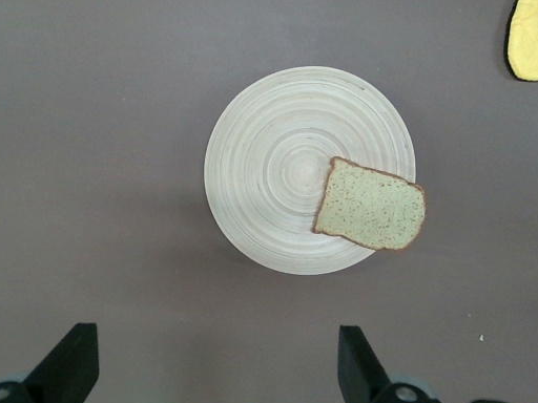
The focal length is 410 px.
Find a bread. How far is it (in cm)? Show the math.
Position in the image: (372, 207)
Edge pixels: (323, 194), (422, 222)
Span in the image = √((422 - 323)² + (222 - 194)²) = 103 px
Physical span ≈ 13.8 cm
Distance from the camera = focal length · physical span / span in the image = 410 · 13.8 / 103 = 54.9 cm
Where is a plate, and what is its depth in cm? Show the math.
Position in the image: (302, 117)
Edge pixels: (252, 259), (358, 78)
Span in the image = √((358 - 252)² + (259 - 78)²) = 210 px
Physical span ≈ 29.8 cm
Distance from the camera = focal length · physical span / span in the image = 410 · 29.8 / 210 = 58.2 cm
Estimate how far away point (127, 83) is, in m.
0.599
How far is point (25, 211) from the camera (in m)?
0.637
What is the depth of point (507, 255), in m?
0.618
